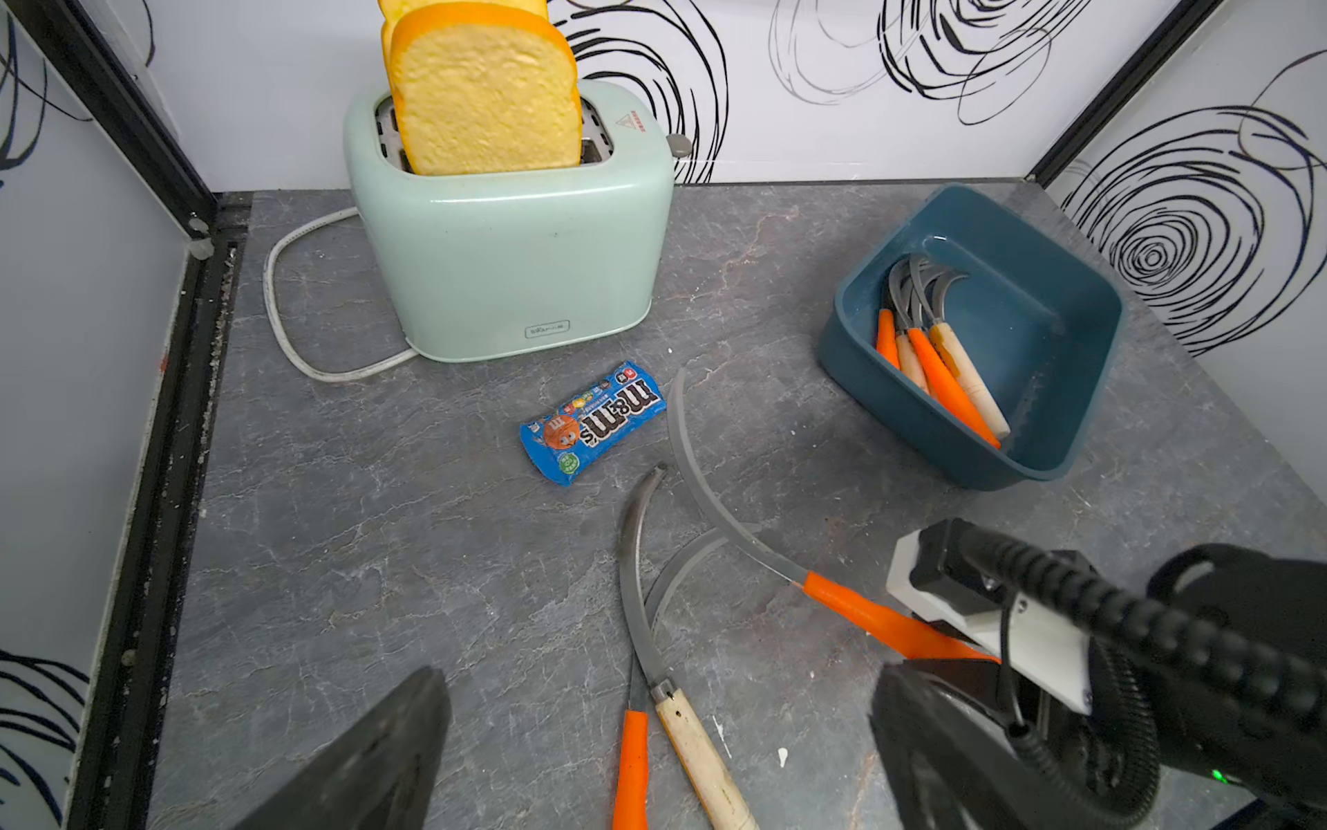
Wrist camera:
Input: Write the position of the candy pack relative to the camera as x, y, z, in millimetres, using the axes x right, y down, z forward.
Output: -46, -4, 402
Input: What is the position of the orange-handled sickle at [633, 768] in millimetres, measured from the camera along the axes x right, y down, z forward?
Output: -16, 205, 291
